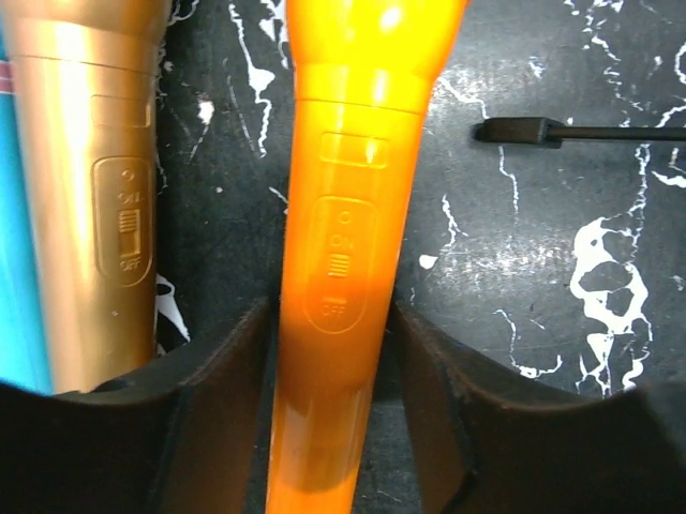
Operator: Estimate depth: the spot at pixel <430, 203>. [meters] No need to be exact.
Robot: Looks like 0.14 metres.
Operator: Estimate depth: the spot at pixel <569, 241>. [meters] No need to be exact.
Robot: Looks like 0.14 metres.
Operator: Estimate depth: the spot at pixel <511, 254>. [meters] No need to be exact.
Robot: Looks like 0.15 metres.
Operator: Estimate depth: the spot at pixel <594, 96>. [meters] No need to be exact.
Robot: Looks like 0.13 metres.
Operator: Estimate depth: the spot at pixel <356, 387>. [meters] No need to be exact.
Robot: Looks like 0.13 metres.
